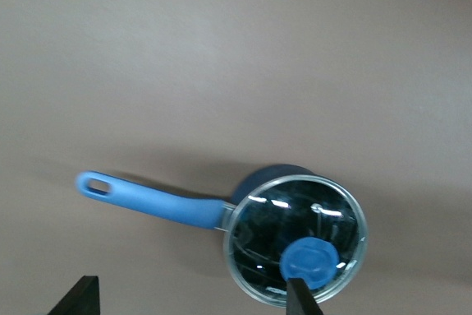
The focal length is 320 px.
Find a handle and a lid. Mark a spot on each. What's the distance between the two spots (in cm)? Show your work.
Handle: pixel (203, 213), depth ≈ 37.1 cm
Lid: pixel (292, 209), depth ≈ 36.8 cm
Gap in the image plane ≈ 10.3 cm
Depth gap = 37.1 − 36.8 = 0.3 cm
Straight-line distance = √(gap in the image plane² + depth gap²) = √(10.3² + 0.3²) = 10.3 cm
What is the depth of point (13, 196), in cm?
43.7
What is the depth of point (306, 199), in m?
0.367
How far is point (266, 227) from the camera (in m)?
0.372
